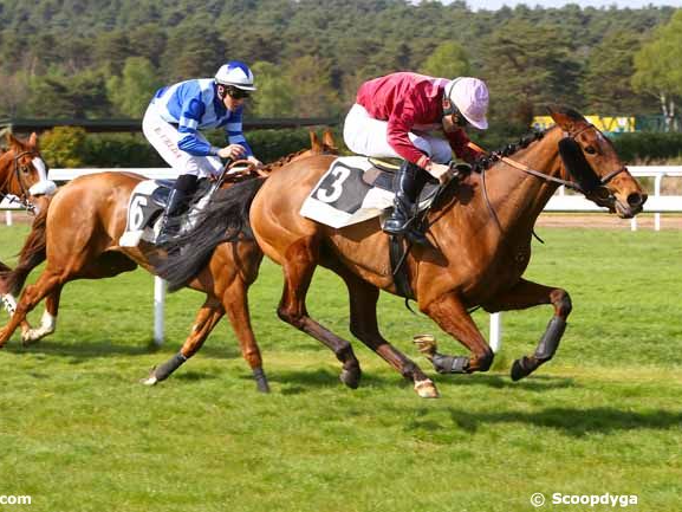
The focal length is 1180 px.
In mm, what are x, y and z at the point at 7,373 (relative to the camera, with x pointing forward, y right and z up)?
(6670, -1887, -663)

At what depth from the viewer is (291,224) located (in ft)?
19.6

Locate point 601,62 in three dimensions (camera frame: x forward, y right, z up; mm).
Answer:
(73662, 16149, 12040)

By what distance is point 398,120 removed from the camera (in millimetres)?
5539

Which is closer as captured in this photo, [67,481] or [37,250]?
[67,481]

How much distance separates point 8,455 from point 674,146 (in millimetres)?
29137

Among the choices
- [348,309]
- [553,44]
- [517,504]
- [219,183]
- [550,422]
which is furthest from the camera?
[553,44]

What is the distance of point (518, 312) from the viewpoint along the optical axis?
9.31m

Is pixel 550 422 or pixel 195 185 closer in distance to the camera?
pixel 550 422

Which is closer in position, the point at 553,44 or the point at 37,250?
the point at 37,250

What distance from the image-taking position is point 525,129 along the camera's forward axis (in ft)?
19.8

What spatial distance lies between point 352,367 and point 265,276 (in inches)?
240

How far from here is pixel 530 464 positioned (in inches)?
190

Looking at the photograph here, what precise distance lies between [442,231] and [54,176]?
8686mm

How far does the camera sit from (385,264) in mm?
5695

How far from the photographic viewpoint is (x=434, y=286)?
546 centimetres

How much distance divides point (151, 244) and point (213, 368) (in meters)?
0.82

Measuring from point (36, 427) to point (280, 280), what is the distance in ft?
19.7

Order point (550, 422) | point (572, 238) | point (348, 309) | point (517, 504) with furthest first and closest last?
point (572, 238) → point (348, 309) → point (550, 422) → point (517, 504)

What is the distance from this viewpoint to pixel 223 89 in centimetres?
646

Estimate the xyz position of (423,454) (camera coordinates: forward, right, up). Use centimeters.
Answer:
(497, 35, -83)

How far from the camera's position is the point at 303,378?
263 inches

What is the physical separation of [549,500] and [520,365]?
119cm
